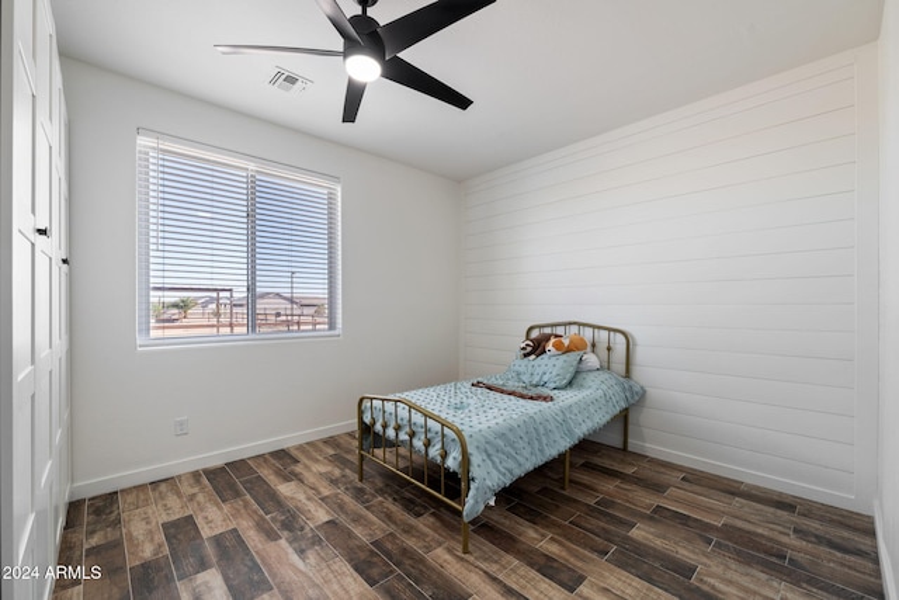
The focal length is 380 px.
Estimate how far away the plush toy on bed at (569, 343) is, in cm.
329.7
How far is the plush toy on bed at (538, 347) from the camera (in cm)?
344.5
